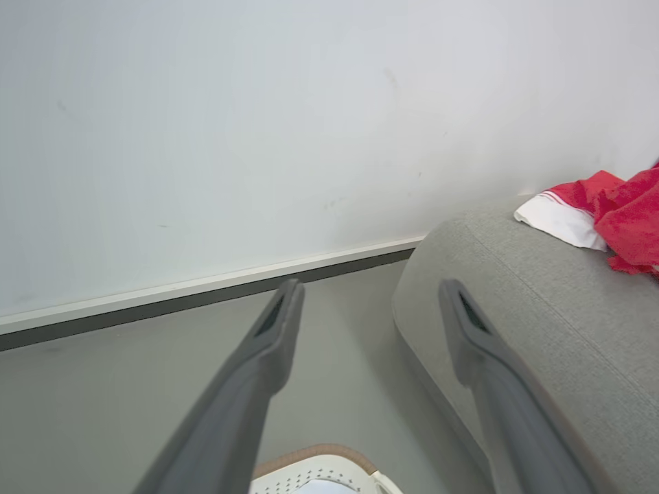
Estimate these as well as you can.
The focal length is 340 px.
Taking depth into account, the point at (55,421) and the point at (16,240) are 26.2 cm apart.
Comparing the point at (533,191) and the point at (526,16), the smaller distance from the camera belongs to the point at (526,16).
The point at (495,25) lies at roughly 55.2 cm from the camera.
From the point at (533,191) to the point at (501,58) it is 49.8 cm.
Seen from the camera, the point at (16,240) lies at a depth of 47.2 cm.
